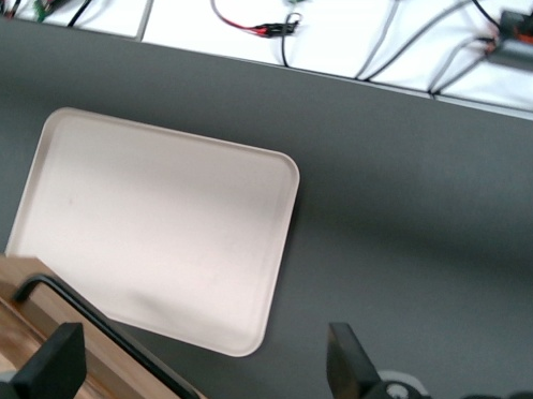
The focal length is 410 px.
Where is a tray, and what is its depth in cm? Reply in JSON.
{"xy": [163, 223], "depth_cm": 57.6}
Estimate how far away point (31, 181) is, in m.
0.61
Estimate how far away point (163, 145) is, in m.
0.59
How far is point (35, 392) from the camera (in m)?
0.11
